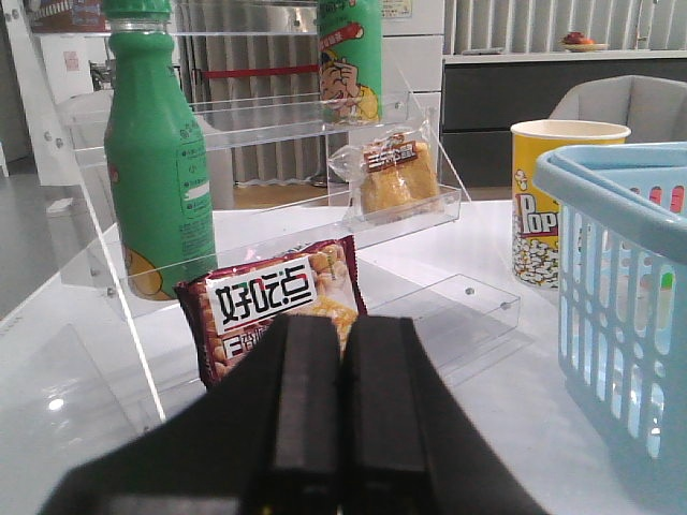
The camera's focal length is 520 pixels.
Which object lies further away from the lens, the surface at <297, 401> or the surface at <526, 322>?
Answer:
the surface at <526, 322>
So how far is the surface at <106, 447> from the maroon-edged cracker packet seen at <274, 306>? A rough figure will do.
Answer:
16cm
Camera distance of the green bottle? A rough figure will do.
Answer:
35cm
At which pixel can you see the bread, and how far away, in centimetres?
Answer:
<395, 172>, 50cm
